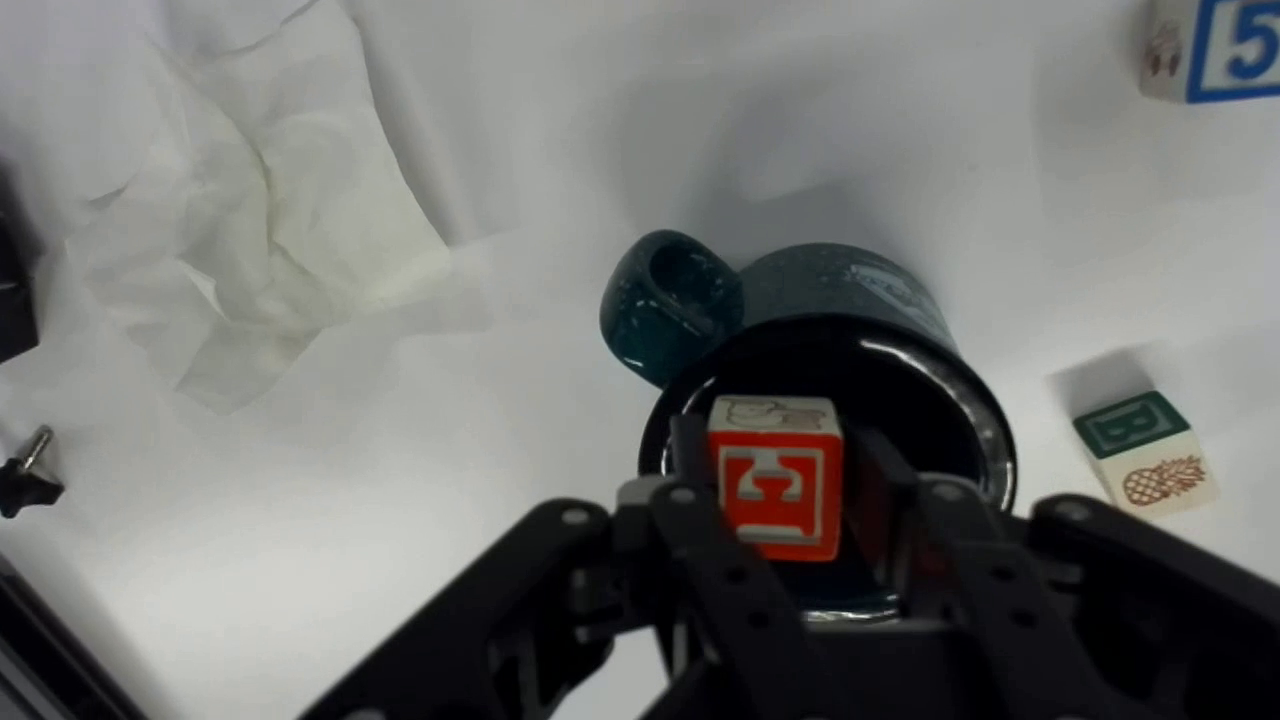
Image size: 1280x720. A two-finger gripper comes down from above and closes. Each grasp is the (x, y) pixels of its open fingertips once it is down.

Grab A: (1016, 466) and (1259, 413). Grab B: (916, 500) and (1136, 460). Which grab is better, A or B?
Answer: A

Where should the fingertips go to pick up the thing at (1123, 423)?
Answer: [[1059, 469], [1211, 416]]

